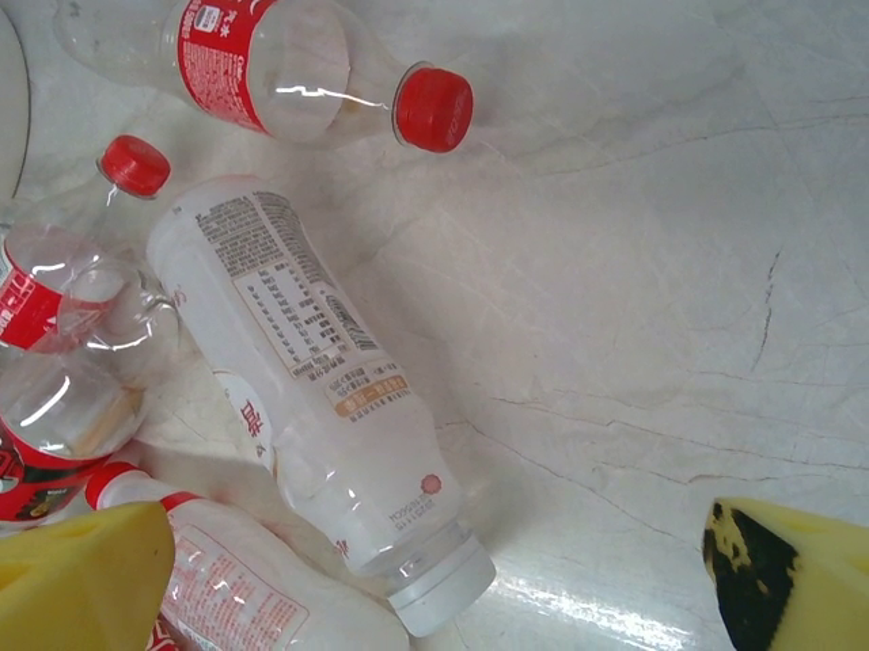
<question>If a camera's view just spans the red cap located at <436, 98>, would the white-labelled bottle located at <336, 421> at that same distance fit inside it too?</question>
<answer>No.</answer>
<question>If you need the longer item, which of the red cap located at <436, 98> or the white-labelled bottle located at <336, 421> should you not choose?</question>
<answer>The red cap.</answer>
